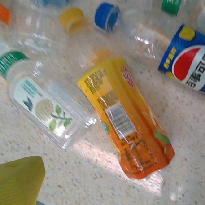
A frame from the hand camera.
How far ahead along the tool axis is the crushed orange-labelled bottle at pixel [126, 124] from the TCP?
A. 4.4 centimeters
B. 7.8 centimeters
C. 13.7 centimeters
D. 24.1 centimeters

B

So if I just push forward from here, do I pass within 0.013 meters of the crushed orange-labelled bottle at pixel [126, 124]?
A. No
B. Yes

A

